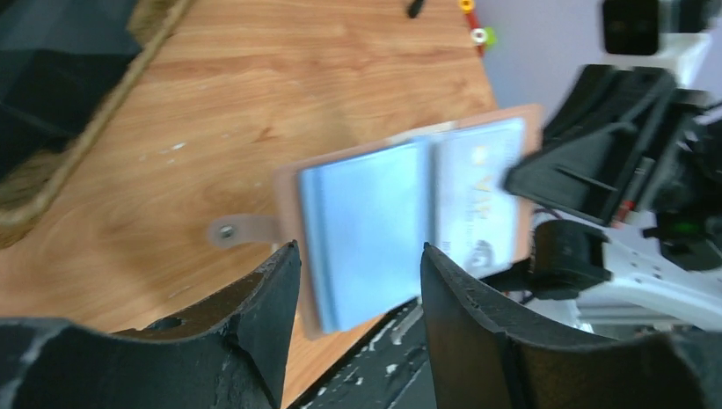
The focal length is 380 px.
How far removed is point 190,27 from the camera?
298 millimetres

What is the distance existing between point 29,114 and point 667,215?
461mm

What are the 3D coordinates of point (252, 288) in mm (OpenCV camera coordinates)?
(-27, 21, 96)

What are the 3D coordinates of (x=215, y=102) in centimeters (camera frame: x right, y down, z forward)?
(-11.5, -8.0, 29.9)

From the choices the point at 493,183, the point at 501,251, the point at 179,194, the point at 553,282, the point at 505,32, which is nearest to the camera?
the point at 493,183

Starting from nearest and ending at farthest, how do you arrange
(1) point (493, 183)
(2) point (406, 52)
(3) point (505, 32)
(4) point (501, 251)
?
(1) point (493, 183) → (4) point (501, 251) → (2) point (406, 52) → (3) point (505, 32)

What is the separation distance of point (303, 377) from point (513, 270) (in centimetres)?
30.3

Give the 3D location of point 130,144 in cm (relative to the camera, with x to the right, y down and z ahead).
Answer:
(-15.2, -3.9, 25.0)

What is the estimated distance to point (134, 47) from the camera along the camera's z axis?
25.7 cm

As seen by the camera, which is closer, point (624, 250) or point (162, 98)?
point (162, 98)

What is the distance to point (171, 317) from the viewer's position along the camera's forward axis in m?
0.080

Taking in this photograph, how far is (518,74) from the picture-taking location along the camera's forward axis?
2.316 feet

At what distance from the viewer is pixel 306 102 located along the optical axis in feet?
1.204

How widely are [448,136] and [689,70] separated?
0.185m

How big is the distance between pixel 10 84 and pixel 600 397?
285 millimetres

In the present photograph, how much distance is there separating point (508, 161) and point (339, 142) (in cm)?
20.4

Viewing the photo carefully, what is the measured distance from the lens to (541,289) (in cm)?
44.7

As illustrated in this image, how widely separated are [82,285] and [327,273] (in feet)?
0.488

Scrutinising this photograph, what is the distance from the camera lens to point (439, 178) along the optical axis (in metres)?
0.198

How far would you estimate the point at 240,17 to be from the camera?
1.094ft

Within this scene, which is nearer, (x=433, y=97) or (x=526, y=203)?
(x=526, y=203)

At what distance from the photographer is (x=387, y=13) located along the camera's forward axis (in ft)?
1.640

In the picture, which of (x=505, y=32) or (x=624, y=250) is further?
(x=505, y=32)
